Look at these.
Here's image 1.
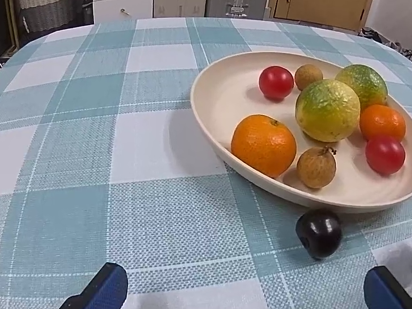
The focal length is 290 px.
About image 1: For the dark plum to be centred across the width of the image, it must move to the left.
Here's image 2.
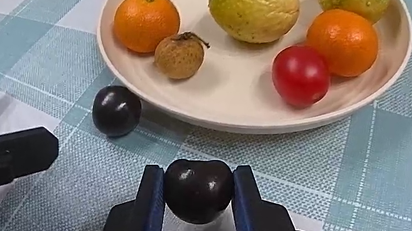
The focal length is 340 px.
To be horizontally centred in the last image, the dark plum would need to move right.
